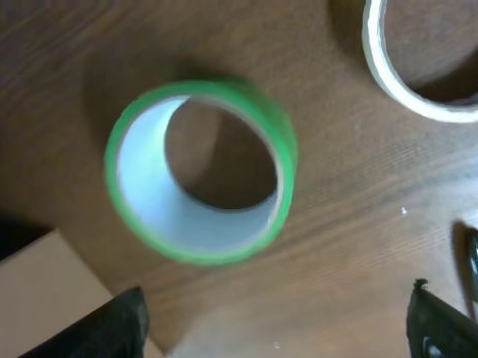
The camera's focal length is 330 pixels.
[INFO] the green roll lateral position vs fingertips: Left by 42 mm.
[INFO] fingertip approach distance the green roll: 85 mm.
